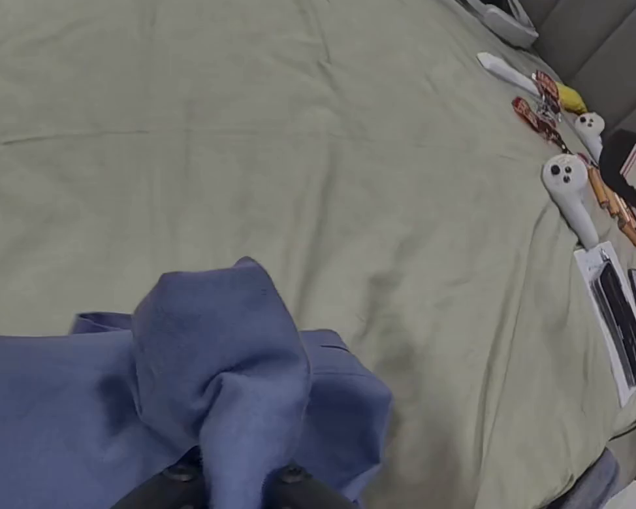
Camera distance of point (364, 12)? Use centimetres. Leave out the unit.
51.1
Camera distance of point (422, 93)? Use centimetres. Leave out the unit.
44.0
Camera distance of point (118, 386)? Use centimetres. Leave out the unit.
13.0
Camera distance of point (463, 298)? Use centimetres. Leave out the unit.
30.9
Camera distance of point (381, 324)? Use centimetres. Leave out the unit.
26.5
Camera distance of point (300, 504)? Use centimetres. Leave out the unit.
7.3
